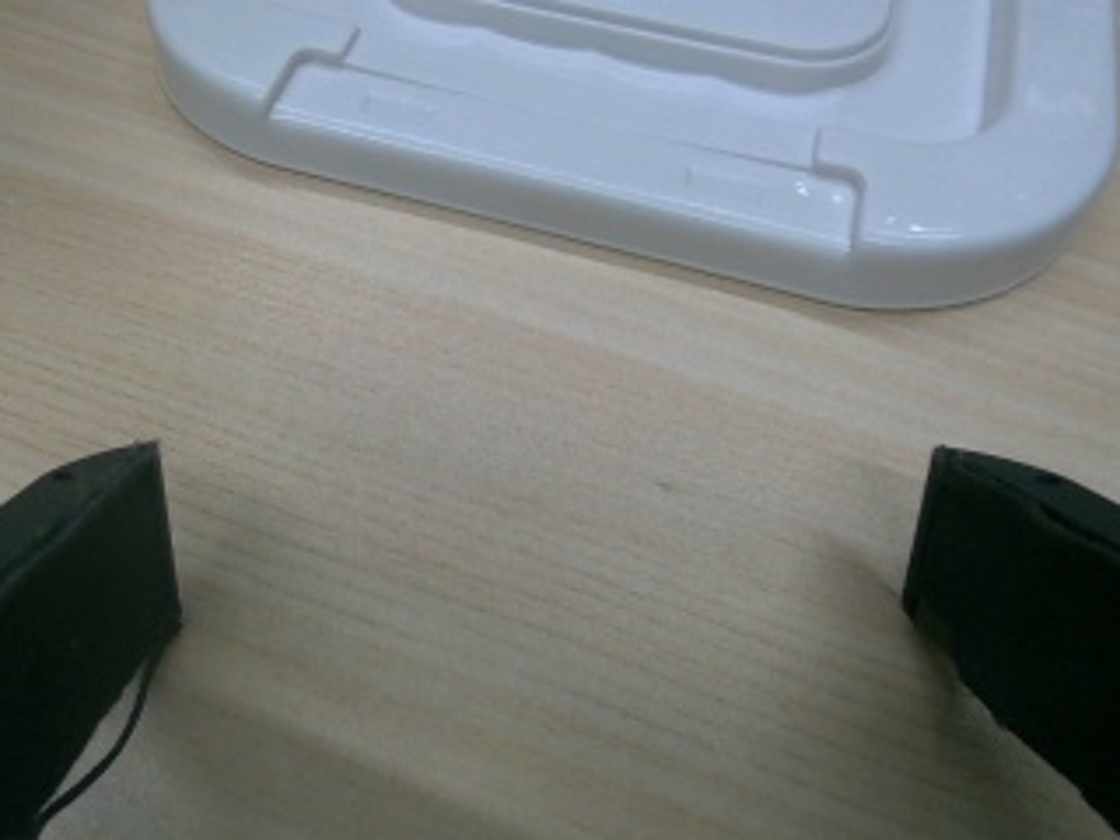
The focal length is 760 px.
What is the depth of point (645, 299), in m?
0.118
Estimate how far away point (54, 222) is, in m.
0.125
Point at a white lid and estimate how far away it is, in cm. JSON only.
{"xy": [957, 194], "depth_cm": 11.2}
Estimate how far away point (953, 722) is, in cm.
8.9
